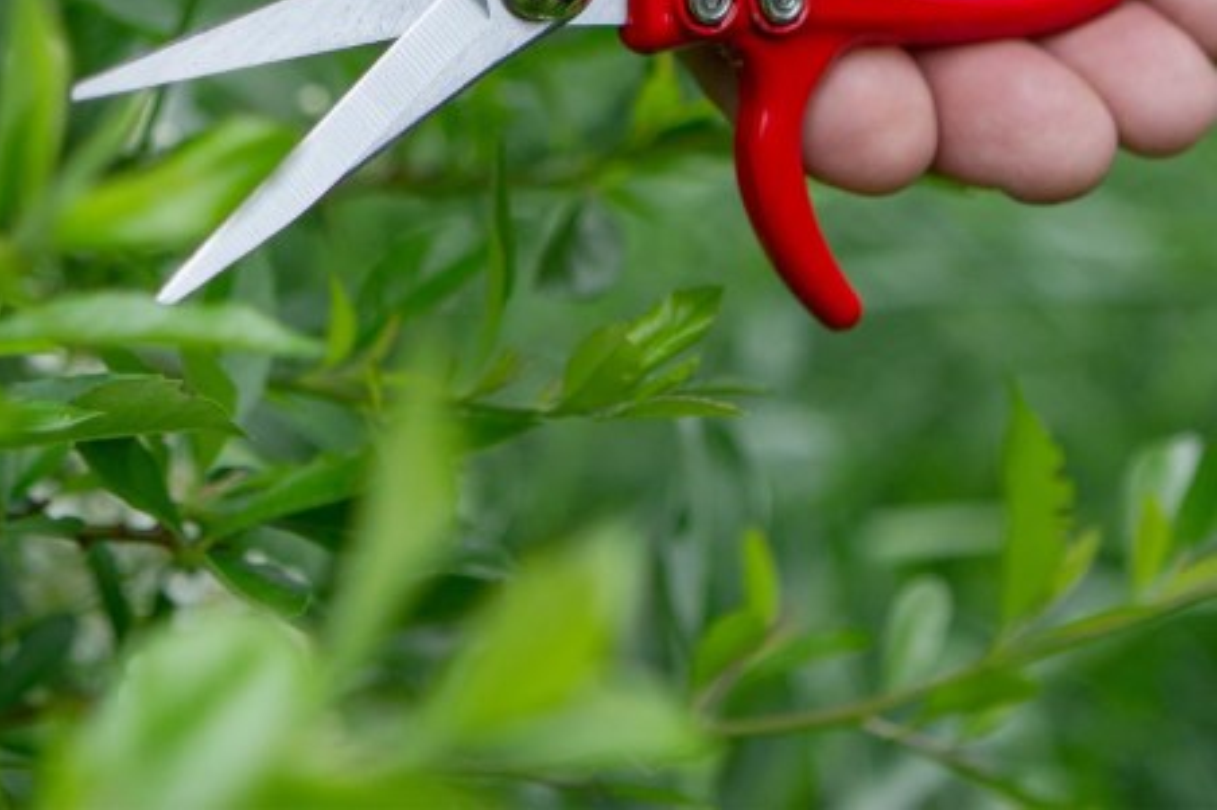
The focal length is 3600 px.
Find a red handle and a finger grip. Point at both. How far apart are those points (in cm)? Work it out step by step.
Red handle: pixel (860, 22), depth: about 55.8 cm
Finger grip: pixel (787, 178), depth: about 53.7 cm
Difference in the image plane: about 2.7 cm
Depth difference = 55.8 - 53.7 = 2.1 cm
Distance = sqrt(difference in the image plane^2 + depth difference^2) = sqrt(2.7^2 + 2.1^2) = 3.4 cm
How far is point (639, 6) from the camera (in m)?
0.52
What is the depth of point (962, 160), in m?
0.58
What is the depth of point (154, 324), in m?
0.37
